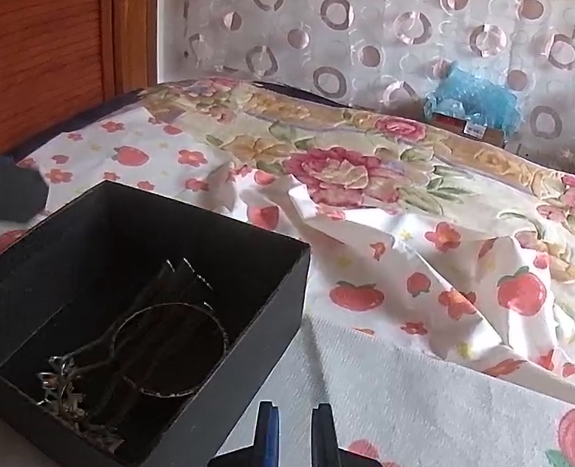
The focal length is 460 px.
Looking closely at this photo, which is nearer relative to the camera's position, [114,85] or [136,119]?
[136,119]

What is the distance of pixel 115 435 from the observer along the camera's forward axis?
17.7 centimetres

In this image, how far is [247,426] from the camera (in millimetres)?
188

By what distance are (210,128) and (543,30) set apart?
4.560 feet

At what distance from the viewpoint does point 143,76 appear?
2.153 m

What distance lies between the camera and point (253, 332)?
16.7 cm

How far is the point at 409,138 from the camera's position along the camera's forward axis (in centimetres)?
119.2

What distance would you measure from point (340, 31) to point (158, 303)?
1878mm

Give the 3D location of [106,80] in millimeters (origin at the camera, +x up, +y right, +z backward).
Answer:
(457, -518, -1220)

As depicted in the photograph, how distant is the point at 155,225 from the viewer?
0.239 meters

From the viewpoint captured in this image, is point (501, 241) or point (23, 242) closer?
point (23, 242)

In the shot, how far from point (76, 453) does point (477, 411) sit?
182 mm

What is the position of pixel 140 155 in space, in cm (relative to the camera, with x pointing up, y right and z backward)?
(17.1, -30.9, -94.2)

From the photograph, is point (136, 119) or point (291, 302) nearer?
point (291, 302)

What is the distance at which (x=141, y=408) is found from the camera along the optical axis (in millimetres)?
187

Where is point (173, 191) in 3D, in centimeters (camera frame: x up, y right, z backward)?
(8.6, -22.1, -88.1)

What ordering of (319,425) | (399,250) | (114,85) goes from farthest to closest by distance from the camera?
(114,85)
(399,250)
(319,425)

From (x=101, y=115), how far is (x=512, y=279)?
0.983 metres

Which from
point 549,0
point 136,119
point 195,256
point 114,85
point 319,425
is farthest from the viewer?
point 549,0

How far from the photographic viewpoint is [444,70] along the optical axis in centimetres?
179.4

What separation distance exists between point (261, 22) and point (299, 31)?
0.605 feet

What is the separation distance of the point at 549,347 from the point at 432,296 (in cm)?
17.5

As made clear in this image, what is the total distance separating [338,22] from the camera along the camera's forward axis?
1.833 m
